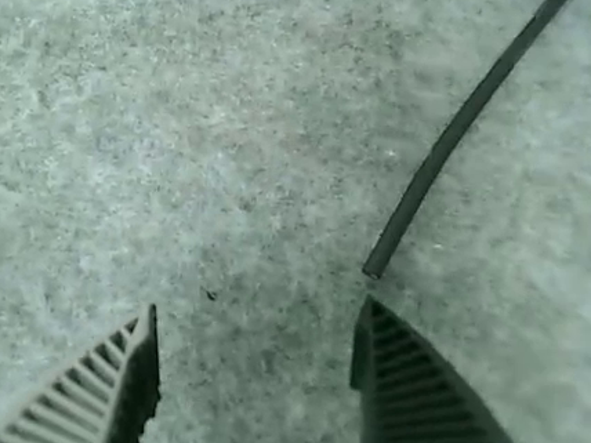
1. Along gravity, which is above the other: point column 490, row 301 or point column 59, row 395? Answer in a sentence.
It's point column 59, row 395.
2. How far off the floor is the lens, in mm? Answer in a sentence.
It's 169mm up.
